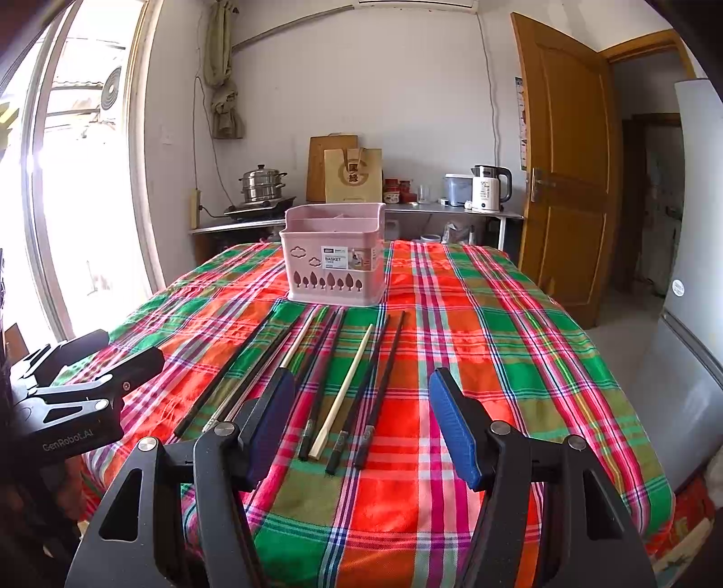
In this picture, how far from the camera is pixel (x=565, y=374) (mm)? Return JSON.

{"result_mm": 234}

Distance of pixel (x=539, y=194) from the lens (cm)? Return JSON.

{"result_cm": 111.7}

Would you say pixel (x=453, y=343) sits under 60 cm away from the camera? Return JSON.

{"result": true}

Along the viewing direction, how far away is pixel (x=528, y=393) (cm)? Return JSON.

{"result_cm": 22.3}

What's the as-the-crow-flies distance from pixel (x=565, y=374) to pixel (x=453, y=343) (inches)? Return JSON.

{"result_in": 5.5}

